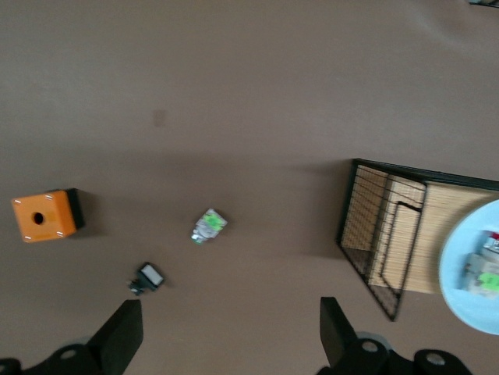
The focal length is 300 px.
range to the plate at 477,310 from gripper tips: 42.5 centimetres.
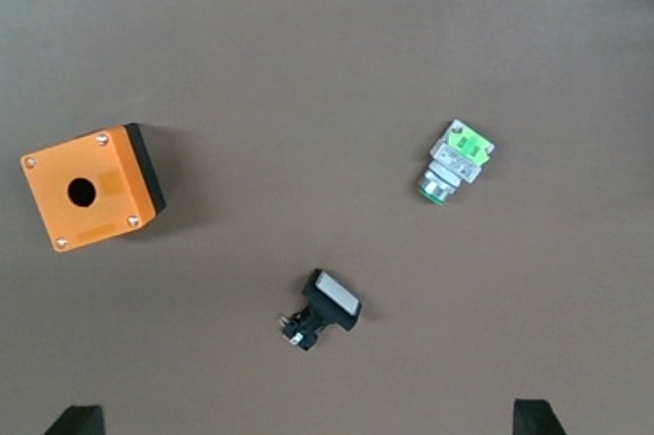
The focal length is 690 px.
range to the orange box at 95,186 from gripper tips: 38.6 centimetres.
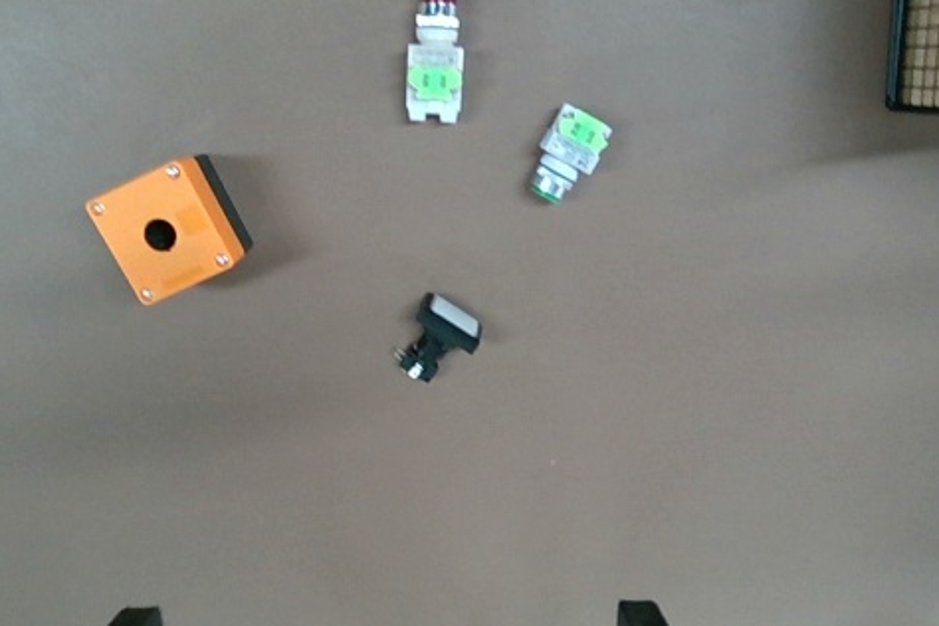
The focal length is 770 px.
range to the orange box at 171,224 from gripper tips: 40.0 centimetres.
